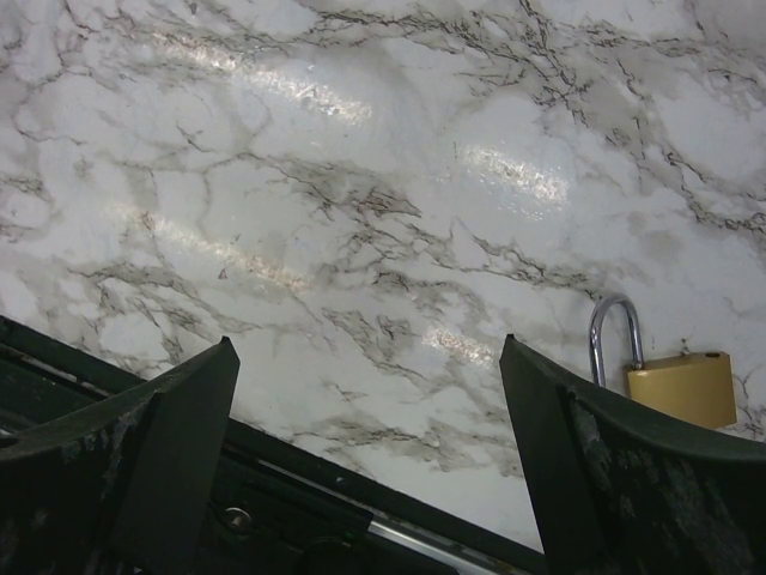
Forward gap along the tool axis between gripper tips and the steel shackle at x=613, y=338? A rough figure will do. 11 cm ahead.
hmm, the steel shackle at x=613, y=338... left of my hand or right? The steel shackle at x=613, y=338? right.
